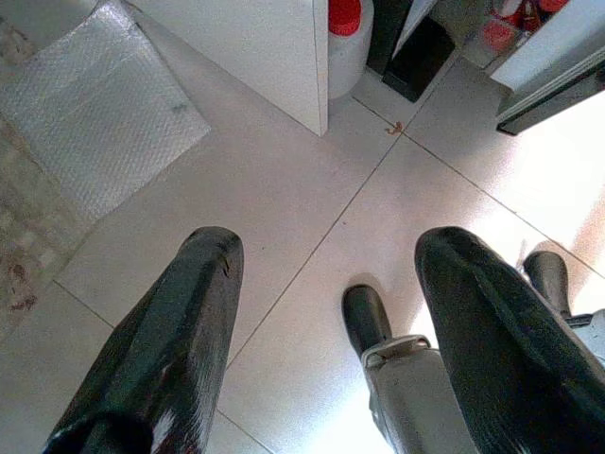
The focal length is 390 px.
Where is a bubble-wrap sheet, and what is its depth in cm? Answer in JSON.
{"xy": [104, 115], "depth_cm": 66.5}
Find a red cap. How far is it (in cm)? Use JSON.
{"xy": [338, 14], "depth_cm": 42.0}
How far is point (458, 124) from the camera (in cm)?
65.0
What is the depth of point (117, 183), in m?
0.67
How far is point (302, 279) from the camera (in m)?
0.66
